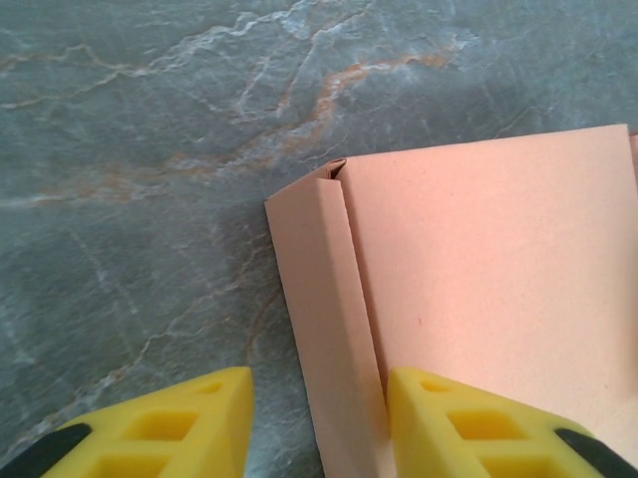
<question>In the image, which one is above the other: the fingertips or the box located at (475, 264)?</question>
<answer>the box located at (475, 264)</answer>
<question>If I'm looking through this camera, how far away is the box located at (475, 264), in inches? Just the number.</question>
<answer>4.3</answer>
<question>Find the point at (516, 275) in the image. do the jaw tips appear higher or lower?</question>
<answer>lower</answer>
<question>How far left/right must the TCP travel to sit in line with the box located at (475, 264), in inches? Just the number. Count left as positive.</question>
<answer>-1.7</answer>
